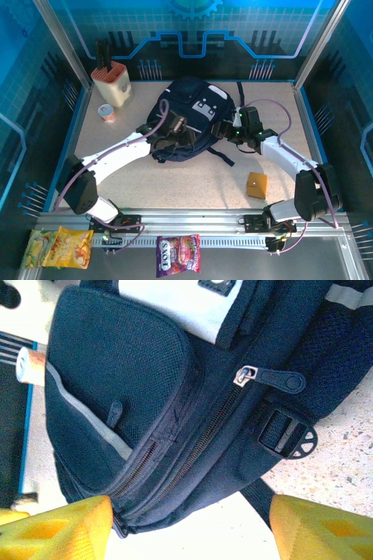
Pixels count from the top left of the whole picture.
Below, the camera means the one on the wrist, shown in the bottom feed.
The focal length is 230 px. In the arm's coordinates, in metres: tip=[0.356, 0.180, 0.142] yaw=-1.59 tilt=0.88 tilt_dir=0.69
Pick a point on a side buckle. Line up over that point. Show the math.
Side buckle: pixel (288, 437)
Where the gripper would land: (285, 482)
Gap right in the image ≈ 0.017 m
Gap up in the image ≈ 0.033 m
Image right, in the arm's axes = (cos(yaw), sin(yaw)) = (cos(-1.59), sin(-1.59)) = (-0.019, -1.000)
Image up, in the arm's axes = (-sin(yaw), cos(yaw)) = (1.000, -0.019)
Move = gap right * image right + gap up * image up = 0.017 * (-0.019, -1.000) + 0.033 * (1.000, -0.019) = (0.033, -0.018) m
Target = tip + move = (0.356, 0.180) + (0.033, -0.018) = (0.389, 0.162) m
Distance to move = sqrt(0.033^2 + (-0.018)^2) = 0.038 m
Lined up before moving (within 0.02 m)? 0.038 >= 0.02, so no
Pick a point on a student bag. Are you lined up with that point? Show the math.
Student bag: pixel (146, 396)
Where the gripper would land: (285, 482)
Gap right in the image ≈ -0.061 m
Gap up in the image ≈ 0.064 m
Image right, in the arm's axes = (cos(yaw), sin(yaw)) = (cos(-1.59), sin(-1.59)) = (-0.019, -1.000)
Image up, in the arm's axes = (-sin(yaw), cos(yaw)) = (1.000, -0.019)
Move = gap right * image right + gap up * image up = -0.061 * (-0.019, -1.000) + 0.064 * (1.000, -0.019) = (0.065, 0.060) m
Target = tip + move = (0.356, 0.180) + (0.065, 0.060) = (0.421, 0.240) m
Distance to move = sqrt(0.065^2 + 0.060^2) = 0.088 m
Lined up (within 0.02 m)? 0.088 >= 0.02, so no
